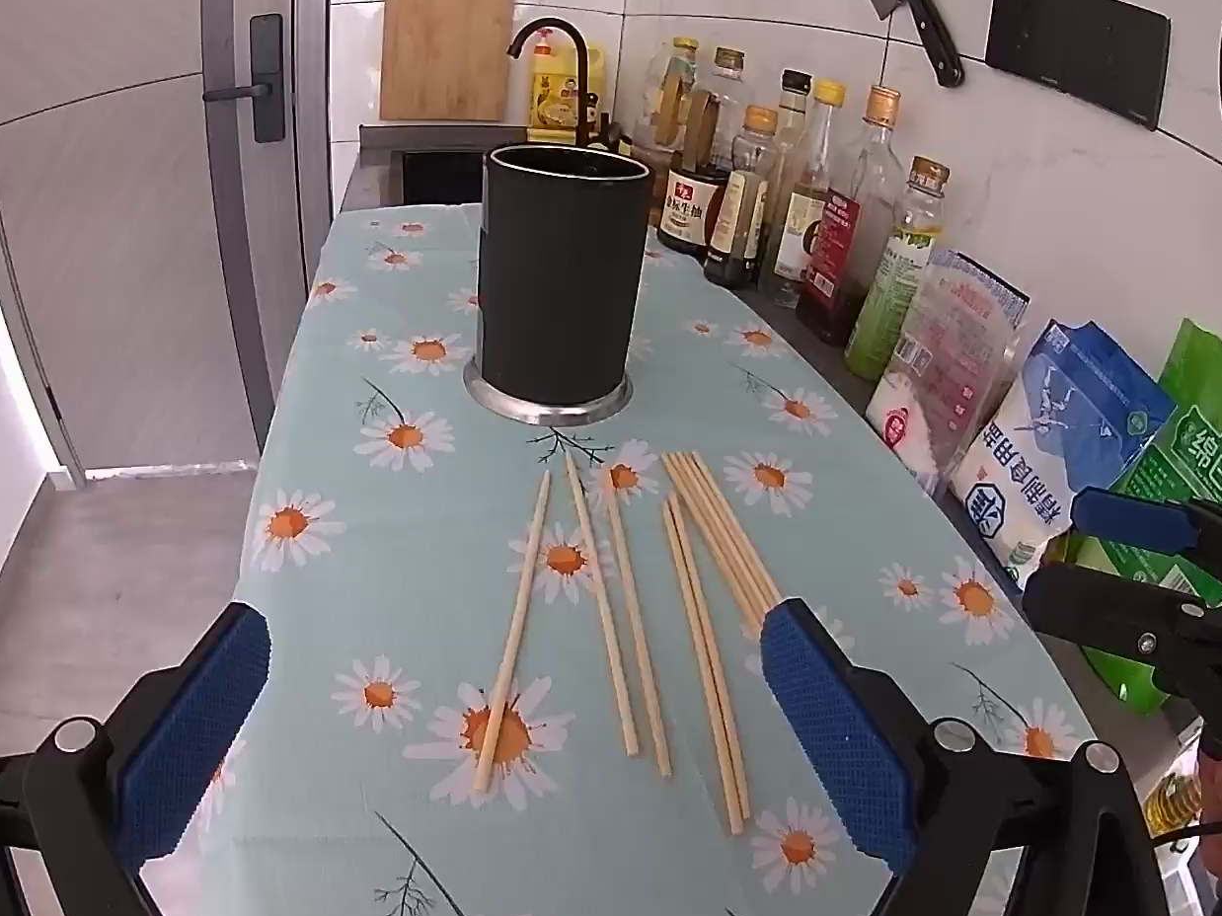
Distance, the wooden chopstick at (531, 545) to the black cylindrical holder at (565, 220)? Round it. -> 18cm
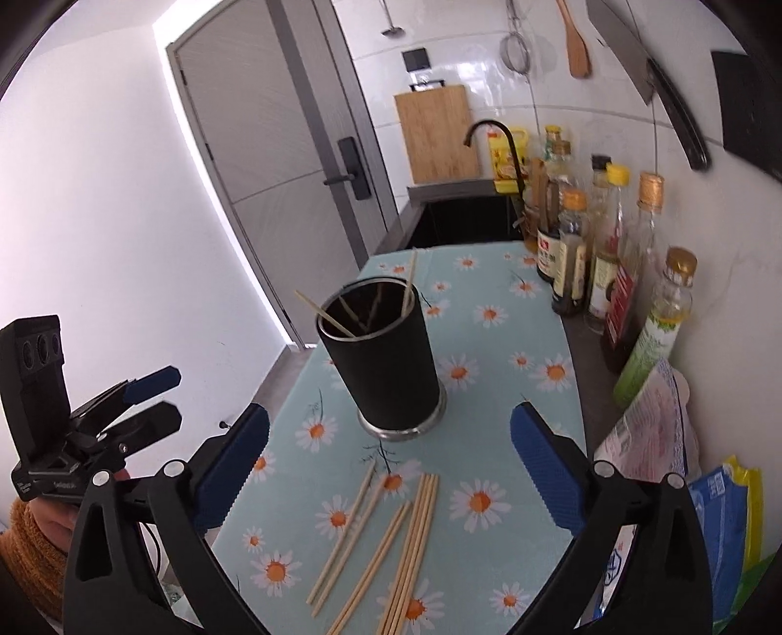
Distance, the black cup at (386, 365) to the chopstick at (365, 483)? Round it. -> 15cm
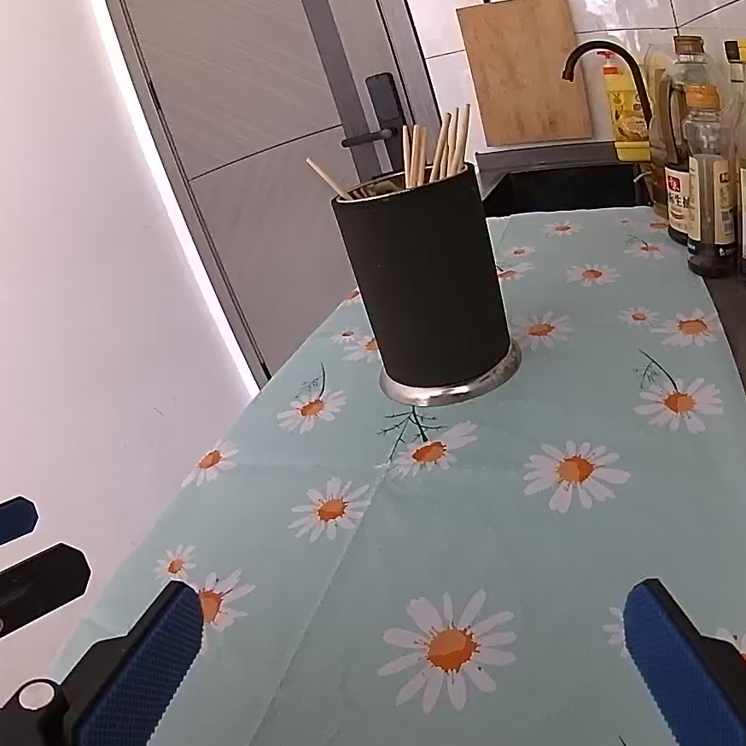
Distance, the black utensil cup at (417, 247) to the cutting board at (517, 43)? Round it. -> 98cm
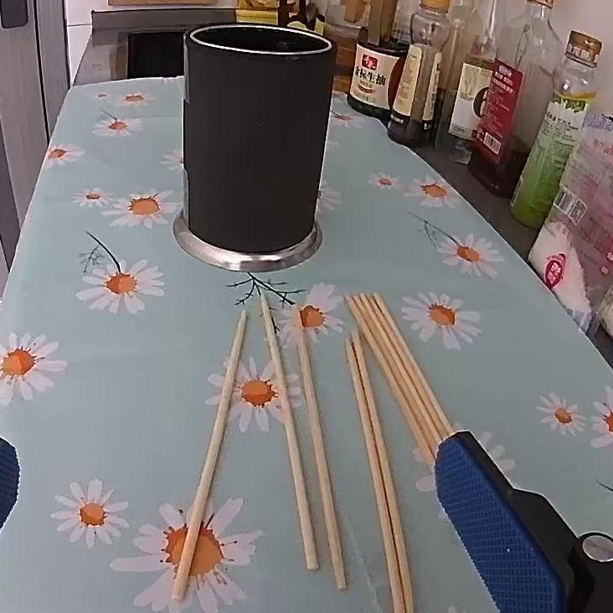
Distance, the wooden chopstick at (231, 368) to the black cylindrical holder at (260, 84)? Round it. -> 18cm
